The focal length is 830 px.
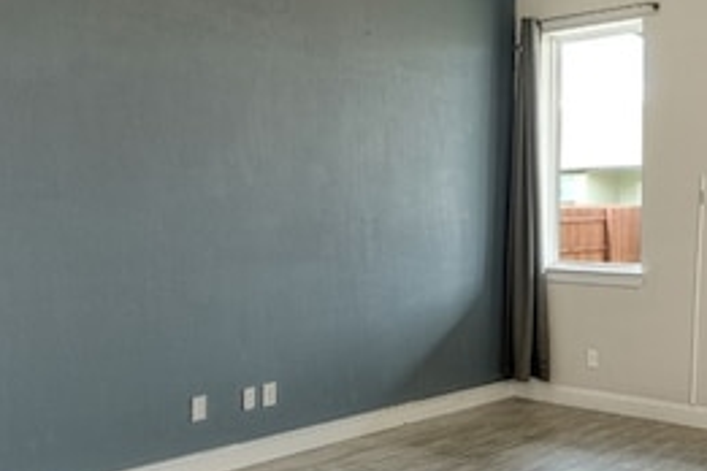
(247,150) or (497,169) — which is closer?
(247,150)

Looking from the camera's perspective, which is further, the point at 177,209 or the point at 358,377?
the point at 358,377

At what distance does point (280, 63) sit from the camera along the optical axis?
184 inches

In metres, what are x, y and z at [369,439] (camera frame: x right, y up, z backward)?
(0.13, -1.20, -4.96)

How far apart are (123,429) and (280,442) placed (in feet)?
2.95

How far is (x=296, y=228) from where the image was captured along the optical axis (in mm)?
4762

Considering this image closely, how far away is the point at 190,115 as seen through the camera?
432 centimetres

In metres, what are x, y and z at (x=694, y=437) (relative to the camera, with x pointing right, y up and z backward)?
(2.04, -1.21, -4.69)

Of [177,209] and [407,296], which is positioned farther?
[407,296]

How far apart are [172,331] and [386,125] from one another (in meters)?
1.82

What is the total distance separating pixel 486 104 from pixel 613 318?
5.74ft

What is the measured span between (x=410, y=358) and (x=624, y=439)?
1.44 metres

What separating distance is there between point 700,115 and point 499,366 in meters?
2.30

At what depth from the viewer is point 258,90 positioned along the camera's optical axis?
4577mm

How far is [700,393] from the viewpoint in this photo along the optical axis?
16.1ft

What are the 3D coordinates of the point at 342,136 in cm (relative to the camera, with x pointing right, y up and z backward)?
(-3, 58, -497)

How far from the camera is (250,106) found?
455cm

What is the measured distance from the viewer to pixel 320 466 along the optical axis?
14.6 feet

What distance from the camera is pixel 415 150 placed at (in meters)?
5.37

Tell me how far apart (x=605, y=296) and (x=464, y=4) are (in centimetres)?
224

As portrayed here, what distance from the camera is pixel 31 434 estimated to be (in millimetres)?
3842
